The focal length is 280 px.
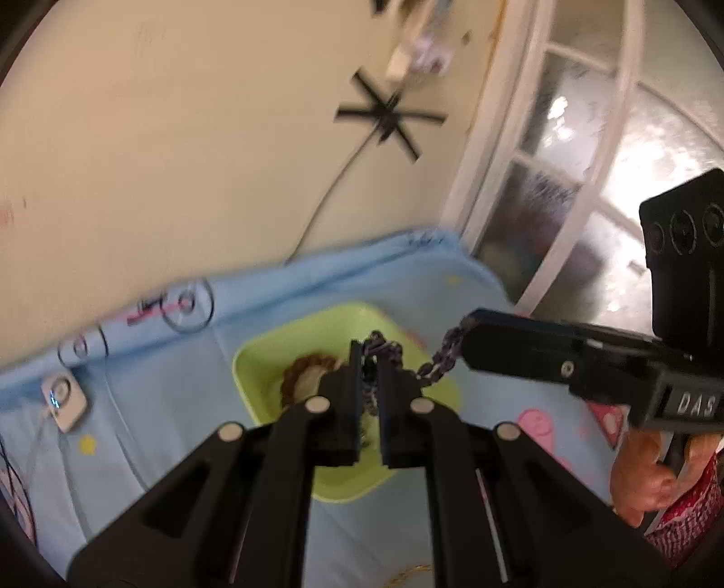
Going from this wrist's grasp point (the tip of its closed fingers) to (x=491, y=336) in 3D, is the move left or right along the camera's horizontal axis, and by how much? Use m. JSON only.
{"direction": "right", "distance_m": 0.044}

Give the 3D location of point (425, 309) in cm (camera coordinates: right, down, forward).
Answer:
(8.9, 3.3, 41.4)

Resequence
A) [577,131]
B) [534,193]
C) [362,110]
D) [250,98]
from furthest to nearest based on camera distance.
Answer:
1. [534,193]
2. [577,131]
3. [362,110]
4. [250,98]

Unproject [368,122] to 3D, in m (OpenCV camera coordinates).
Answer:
(0.002, -0.223, 0.333)

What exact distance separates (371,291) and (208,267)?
0.770ft

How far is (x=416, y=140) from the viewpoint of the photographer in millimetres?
414

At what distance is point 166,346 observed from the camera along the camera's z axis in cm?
26.2

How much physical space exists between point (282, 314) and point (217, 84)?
0.28 metres

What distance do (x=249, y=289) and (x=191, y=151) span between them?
0.18 m

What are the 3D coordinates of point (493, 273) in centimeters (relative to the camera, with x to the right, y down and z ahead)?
(31.0, -3.2, 63.1)

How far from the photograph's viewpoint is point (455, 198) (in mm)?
576

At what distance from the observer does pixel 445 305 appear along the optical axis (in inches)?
16.96

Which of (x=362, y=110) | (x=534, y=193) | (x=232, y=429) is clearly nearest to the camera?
(x=232, y=429)

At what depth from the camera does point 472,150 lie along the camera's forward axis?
0.51m

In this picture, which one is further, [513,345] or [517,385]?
[517,385]

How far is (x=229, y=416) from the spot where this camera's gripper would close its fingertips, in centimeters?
19.1

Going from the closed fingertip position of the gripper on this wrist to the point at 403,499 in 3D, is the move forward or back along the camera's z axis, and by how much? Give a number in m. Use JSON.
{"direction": "forward", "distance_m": 0.071}

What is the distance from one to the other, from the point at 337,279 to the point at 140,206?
0.29 m

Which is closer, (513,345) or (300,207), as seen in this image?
(513,345)

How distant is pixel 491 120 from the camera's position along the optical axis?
450 mm

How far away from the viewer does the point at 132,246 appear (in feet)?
0.72

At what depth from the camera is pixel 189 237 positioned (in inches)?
10.52

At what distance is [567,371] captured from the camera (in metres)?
0.07

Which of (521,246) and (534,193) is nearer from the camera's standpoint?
(534,193)

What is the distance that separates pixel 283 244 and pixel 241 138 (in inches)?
6.38

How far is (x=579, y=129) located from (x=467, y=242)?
0.38 m

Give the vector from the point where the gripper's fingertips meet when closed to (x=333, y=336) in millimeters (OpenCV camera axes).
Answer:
(-37, 21, 181)
